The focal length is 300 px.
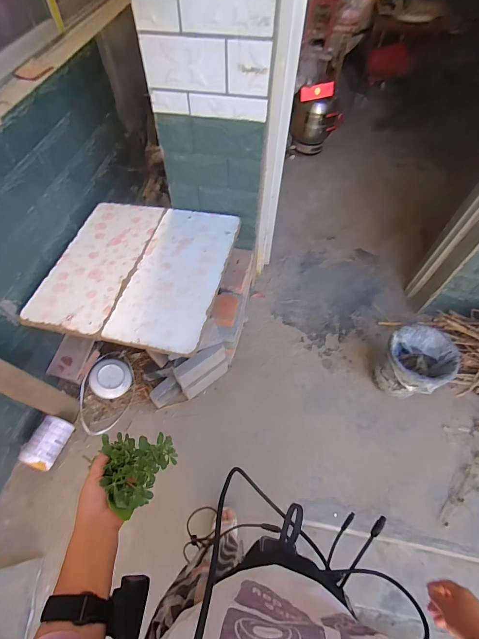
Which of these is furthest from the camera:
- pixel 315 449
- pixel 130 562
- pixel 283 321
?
pixel 283 321

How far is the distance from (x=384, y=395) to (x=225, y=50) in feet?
4.608

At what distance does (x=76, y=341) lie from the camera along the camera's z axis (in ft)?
4.594

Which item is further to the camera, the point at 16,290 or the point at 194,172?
the point at 194,172

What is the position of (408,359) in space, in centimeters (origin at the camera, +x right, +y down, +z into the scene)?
(73.5, 18.1, 134.4)

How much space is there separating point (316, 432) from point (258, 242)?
0.966m

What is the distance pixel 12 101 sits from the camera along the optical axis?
1006 millimetres

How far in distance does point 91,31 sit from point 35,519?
1.991m

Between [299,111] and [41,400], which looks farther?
[299,111]

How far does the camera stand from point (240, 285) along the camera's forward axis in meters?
1.415

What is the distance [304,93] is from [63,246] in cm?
192.9

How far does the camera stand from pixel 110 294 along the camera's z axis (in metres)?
1.122

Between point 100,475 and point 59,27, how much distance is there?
1730 mm

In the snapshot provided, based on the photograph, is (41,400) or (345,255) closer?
(41,400)

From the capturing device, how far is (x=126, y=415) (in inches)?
51.32

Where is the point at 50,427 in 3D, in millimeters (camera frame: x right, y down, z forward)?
(-745, 429, 1145)

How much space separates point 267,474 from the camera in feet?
4.147

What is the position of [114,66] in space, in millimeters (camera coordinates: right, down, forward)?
(-593, -1189, 1503)

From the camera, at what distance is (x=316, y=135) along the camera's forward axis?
2393mm

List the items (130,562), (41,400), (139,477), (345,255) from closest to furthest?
(139,477), (130,562), (41,400), (345,255)

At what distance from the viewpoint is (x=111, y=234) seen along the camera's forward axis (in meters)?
1.297

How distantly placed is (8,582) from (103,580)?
1.078 metres

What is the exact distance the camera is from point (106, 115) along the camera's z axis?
4.929ft
